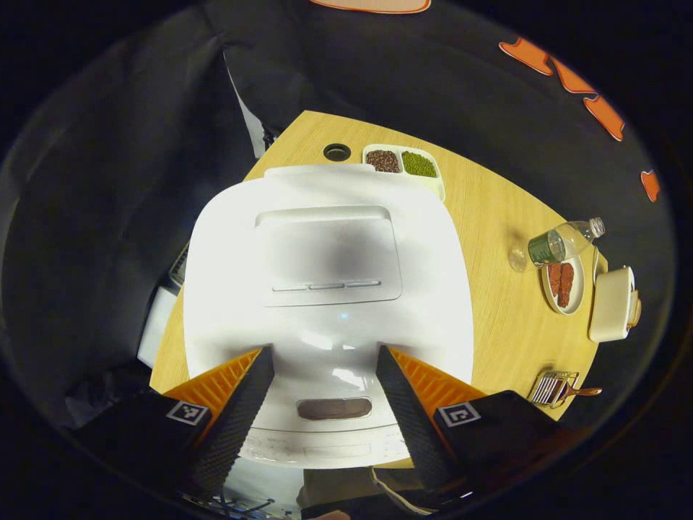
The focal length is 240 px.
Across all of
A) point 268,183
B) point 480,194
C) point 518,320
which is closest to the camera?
point 268,183

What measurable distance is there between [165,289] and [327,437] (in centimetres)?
91.0

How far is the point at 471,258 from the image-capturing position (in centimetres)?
36.4

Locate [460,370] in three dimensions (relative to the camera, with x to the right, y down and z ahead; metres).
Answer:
(0.092, 0.097, 0.146)

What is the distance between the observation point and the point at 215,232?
16.9cm

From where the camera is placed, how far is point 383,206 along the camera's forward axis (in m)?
0.185

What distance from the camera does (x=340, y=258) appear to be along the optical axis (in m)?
0.169

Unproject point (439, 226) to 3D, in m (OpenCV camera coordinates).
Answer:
(0.081, -0.033, 0.186)

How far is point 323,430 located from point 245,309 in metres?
0.121

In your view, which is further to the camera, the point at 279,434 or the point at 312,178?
the point at 312,178

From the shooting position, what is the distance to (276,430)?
0.398 ft

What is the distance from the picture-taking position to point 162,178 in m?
0.495

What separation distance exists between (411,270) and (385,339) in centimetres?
6.1

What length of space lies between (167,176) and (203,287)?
0.654 meters

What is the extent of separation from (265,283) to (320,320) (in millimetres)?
50

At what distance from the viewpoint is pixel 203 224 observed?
0.170 meters

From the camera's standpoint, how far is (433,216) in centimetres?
18.9

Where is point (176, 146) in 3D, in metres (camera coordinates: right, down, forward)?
(-0.506, -0.404, 0.477)

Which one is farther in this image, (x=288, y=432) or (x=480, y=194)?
(x=480, y=194)

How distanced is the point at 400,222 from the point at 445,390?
0.142m

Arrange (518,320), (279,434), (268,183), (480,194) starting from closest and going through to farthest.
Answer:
(279,434)
(268,183)
(518,320)
(480,194)

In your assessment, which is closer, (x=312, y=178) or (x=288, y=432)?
(x=288, y=432)

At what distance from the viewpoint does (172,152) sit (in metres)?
0.479
